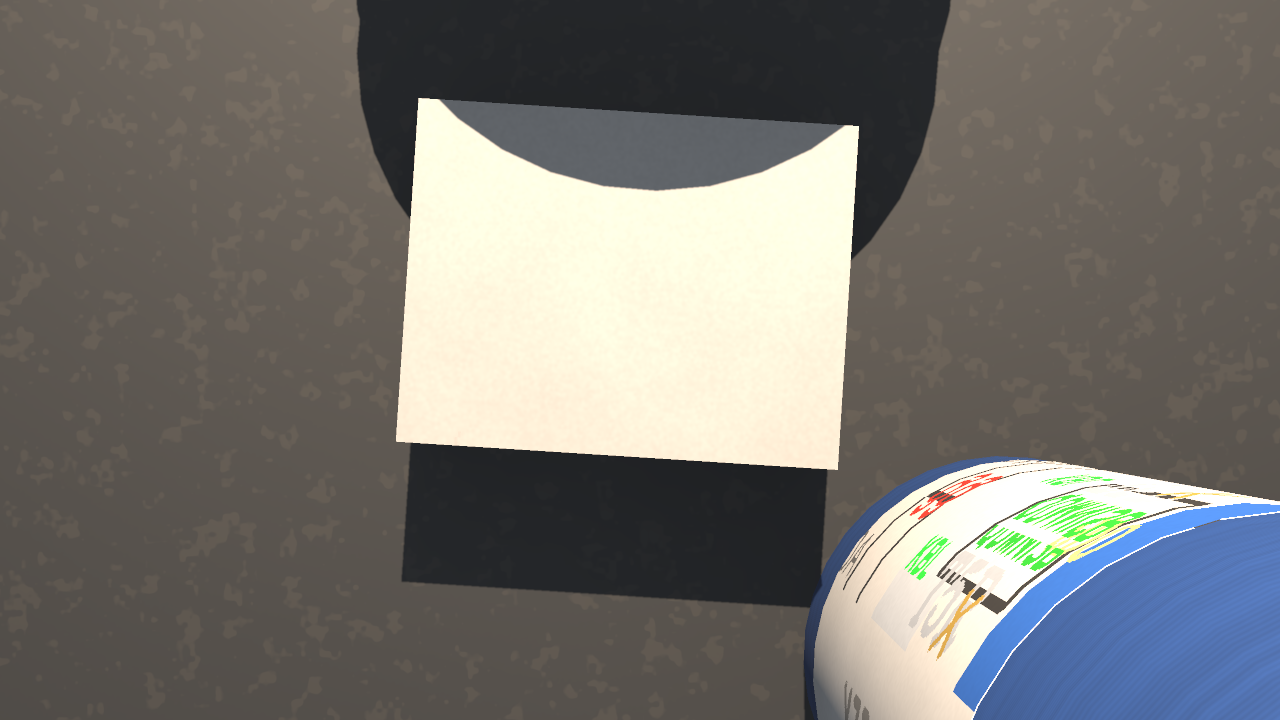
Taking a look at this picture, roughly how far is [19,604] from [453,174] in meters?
0.097

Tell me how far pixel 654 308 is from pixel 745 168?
2.3 cm

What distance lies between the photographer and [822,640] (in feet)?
0.765

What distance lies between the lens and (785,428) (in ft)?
0.745

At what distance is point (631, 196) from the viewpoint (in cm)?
22.8

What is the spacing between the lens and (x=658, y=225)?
22.8 centimetres

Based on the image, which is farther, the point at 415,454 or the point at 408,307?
the point at 415,454

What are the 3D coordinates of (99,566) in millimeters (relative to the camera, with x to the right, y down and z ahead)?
(-82, 31, 255)

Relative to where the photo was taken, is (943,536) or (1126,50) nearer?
(943,536)

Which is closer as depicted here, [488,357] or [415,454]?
[488,357]

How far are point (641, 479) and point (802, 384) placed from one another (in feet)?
0.126

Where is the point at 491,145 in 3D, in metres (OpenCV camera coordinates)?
(-0.020, -0.029, 0.228)

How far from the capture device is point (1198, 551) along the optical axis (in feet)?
0.429

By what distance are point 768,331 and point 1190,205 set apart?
75 mm

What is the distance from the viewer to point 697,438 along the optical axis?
22.7 cm

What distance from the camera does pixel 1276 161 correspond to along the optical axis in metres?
0.256

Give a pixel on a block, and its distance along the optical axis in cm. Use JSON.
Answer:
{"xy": [627, 284], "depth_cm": 22.7}

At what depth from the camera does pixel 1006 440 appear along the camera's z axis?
0.255 metres
